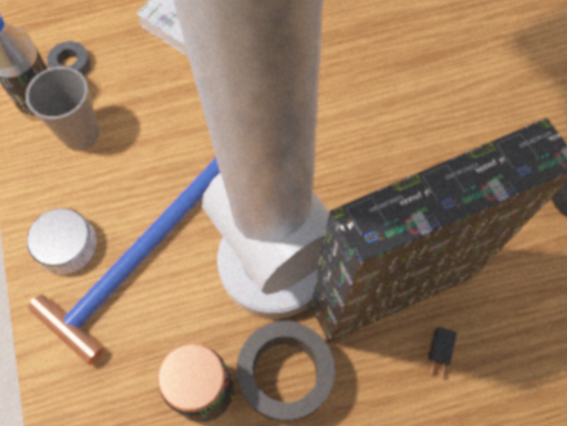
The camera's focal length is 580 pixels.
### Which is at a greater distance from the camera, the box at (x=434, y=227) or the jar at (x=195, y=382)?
jar

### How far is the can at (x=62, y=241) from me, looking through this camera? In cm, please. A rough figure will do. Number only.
74

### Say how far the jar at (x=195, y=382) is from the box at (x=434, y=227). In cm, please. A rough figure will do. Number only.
29

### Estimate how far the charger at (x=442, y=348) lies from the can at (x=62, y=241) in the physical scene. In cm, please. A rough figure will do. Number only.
49

